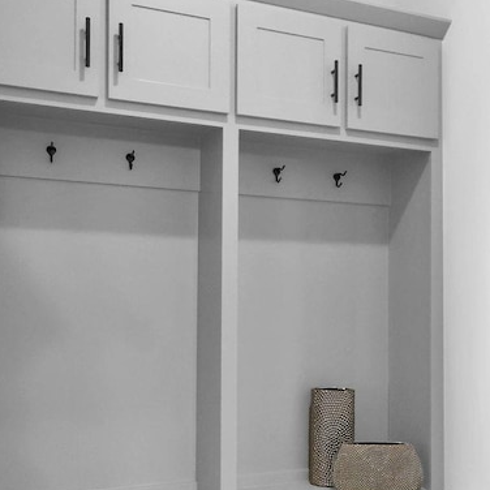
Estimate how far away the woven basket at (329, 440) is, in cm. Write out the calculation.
Opposite edges: (330, 387), (330, 487)
Actual size ≈ 35.8 cm
Size in pixels = 487 − 387 = 100 px
Focal length ≈ 690 px
Distance = focal length × actual size ÷ size in pixels = 690 × 35.8 ÷ 100 = 247.0 cm
